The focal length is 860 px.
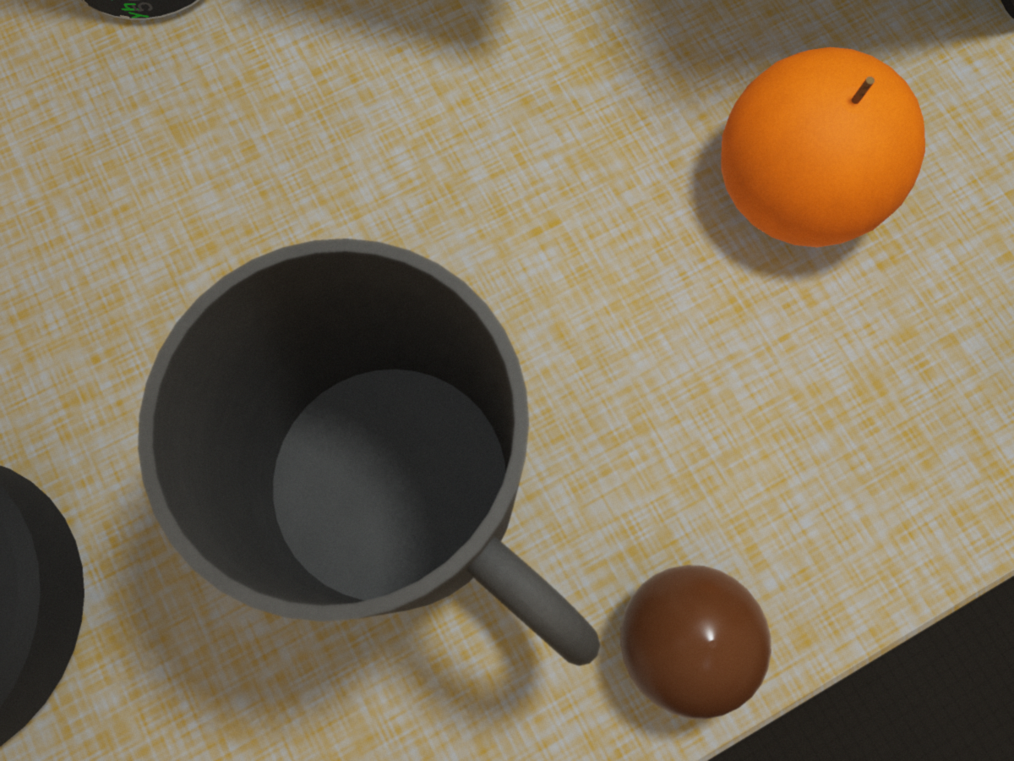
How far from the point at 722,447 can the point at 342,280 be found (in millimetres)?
145

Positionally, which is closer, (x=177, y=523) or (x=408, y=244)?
(x=177, y=523)

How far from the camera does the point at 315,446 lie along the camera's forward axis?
27.9 cm

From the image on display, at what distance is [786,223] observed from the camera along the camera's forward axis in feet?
0.885

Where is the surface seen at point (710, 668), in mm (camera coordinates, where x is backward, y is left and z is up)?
(-228, -54, -76)

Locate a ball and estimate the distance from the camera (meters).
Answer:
(695, 642), 0.229 meters

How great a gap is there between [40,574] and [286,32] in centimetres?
20.7

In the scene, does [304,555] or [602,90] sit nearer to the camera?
[304,555]

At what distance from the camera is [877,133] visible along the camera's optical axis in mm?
251

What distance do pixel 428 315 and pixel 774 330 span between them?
136mm

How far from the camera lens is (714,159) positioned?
31.1cm

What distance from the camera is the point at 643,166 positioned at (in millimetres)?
310

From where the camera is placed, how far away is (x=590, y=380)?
290 millimetres

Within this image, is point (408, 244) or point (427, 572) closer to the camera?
point (427, 572)

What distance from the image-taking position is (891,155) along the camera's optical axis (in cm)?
25.4

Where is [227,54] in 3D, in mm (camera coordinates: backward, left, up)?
(-318, 104, 121)

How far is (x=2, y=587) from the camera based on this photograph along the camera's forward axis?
0.236 meters

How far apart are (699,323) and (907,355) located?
72 mm
